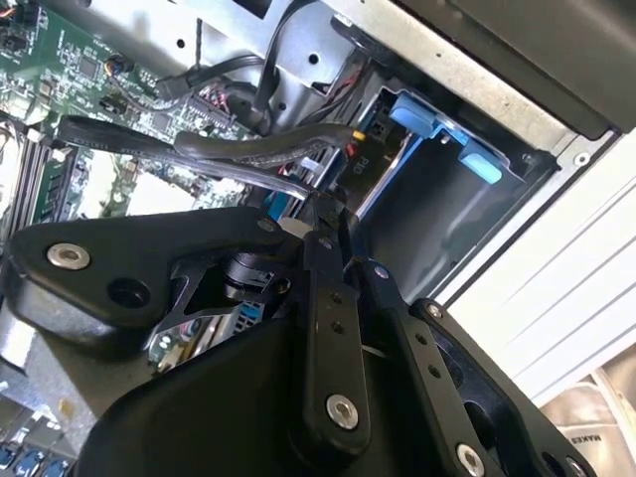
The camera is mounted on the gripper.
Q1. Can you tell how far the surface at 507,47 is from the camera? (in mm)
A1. 118 mm, roughly.

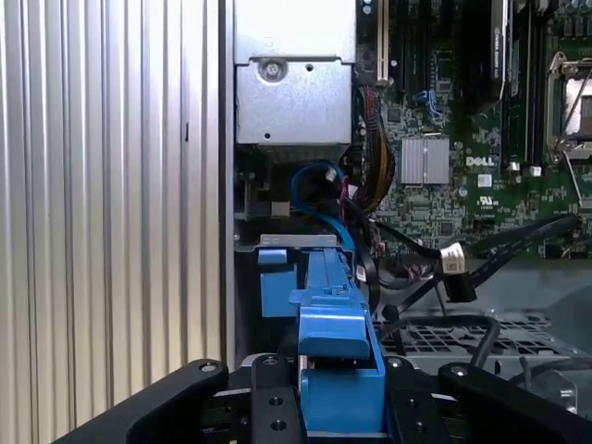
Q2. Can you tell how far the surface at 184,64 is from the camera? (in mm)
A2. 362 mm, roughly.

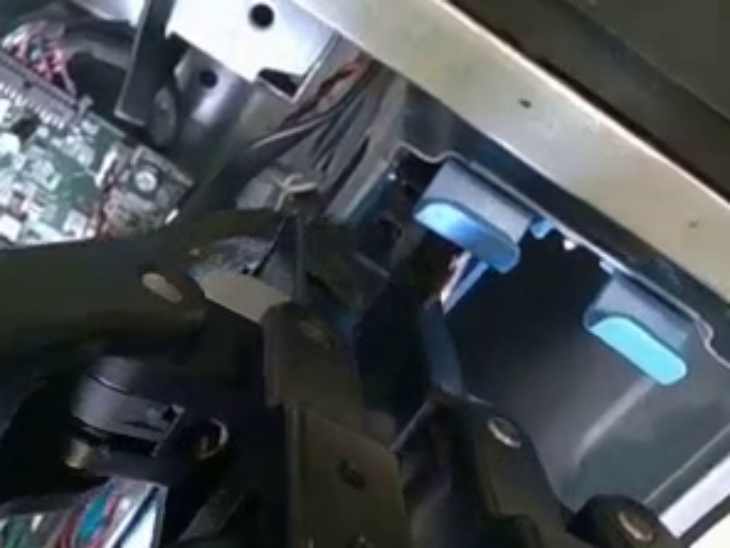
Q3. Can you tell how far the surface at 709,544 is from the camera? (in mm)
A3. 367 mm, roughly.

